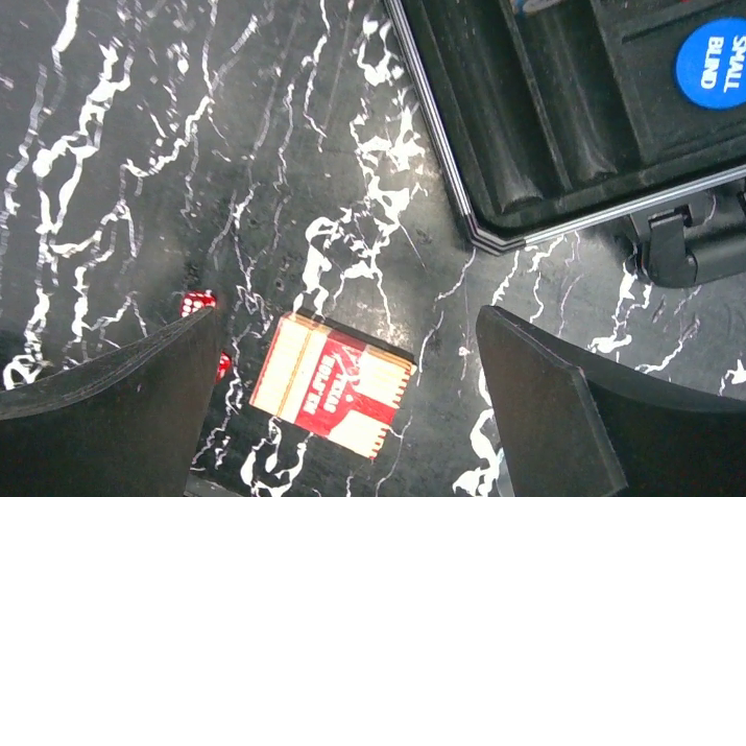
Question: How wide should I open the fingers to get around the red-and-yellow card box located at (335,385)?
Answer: ~3.6 in

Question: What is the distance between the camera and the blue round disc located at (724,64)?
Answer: ~9.8 in

